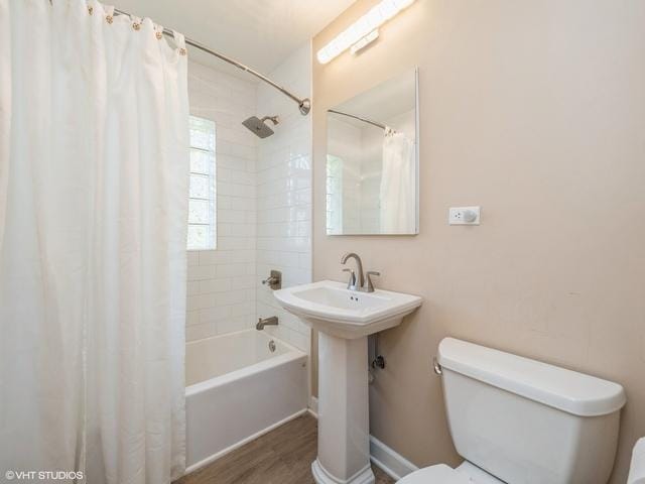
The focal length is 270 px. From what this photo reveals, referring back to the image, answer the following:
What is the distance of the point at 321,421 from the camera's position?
1303 millimetres

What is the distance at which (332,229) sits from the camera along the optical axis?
64.7 inches

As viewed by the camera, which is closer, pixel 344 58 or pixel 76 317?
pixel 76 317

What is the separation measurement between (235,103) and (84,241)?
163 centimetres

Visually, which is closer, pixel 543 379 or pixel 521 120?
pixel 543 379

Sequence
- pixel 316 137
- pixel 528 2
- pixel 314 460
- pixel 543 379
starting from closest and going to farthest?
pixel 543 379 < pixel 528 2 < pixel 314 460 < pixel 316 137

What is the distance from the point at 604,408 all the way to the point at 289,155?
1.90 metres

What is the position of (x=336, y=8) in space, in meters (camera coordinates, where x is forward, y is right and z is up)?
(1.52, 0.08, 1.30)

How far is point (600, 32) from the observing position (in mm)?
799

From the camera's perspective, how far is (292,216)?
1.94 m

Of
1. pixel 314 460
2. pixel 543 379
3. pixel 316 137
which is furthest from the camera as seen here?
pixel 316 137

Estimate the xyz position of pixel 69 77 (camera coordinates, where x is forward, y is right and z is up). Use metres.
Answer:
(1.03, -0.96, 0.63)

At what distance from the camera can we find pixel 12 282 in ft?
3.05

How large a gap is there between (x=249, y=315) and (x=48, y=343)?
1.42 m

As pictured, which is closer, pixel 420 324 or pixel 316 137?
pixel 420 324

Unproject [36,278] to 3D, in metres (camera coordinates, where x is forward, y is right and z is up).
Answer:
(0.96, -1.01, -0.13)

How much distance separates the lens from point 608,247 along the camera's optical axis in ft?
2.58

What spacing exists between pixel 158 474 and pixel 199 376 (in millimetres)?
842

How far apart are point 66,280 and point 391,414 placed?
60.1 inches

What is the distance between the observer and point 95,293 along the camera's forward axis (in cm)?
109

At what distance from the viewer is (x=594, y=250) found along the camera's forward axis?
0.81 meters

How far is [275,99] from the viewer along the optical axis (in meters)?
2.10

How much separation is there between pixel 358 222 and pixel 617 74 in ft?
3.42
